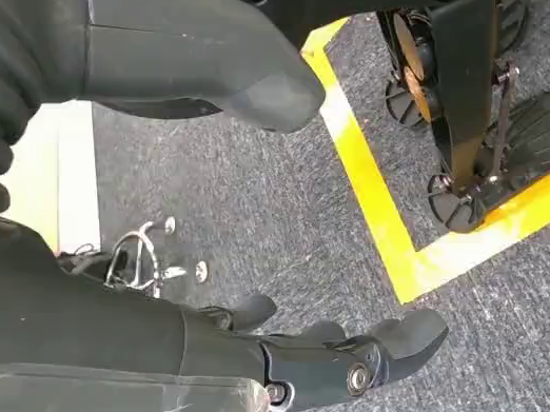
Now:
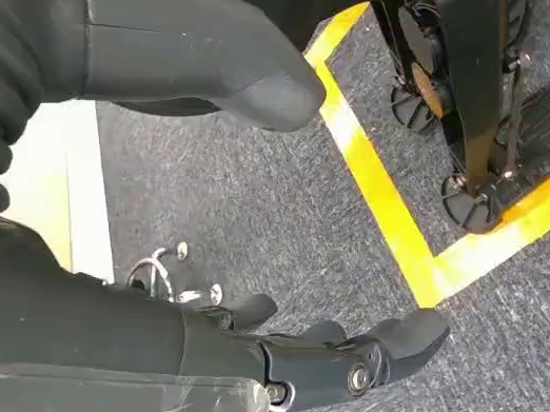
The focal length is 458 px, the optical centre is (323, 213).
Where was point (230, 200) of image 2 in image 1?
[220, 179]
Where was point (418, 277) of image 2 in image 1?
[400, 270]
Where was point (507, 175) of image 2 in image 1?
[492, 179]
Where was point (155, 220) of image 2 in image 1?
[144, 193]
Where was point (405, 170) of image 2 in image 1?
[394, 164]
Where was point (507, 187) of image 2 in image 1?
[491, 189]
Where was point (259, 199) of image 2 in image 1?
[249, 181]
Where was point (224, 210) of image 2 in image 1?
[214, 188]
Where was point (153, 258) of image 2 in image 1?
[140, 232]
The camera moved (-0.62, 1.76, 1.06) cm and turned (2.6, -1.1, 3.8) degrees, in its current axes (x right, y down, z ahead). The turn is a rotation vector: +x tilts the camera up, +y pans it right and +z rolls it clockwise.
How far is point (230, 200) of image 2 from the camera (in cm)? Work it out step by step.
Match in image 1: (220, 179)
Lens distortion: small
Corrected for the turn = (220, 179) rotated by (-2.6, 1.1, -3.8) degrees = (228, 206)
Shift in y = 206 − 200 = 6 px, too small to triangulate
Estimated depth ≈ 121.6 cm
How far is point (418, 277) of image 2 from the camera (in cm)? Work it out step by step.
Match in image 1: (400, 270)
Lens distortion: small
Corrected for the turn = (400, 270) rotated by (-2.6, 1.1, -3.8) degrees = (414, 286)
Shift in y = 286 − 277 = 9 px, too small to triangulate
Estimated depth ≈ 78.3 cm
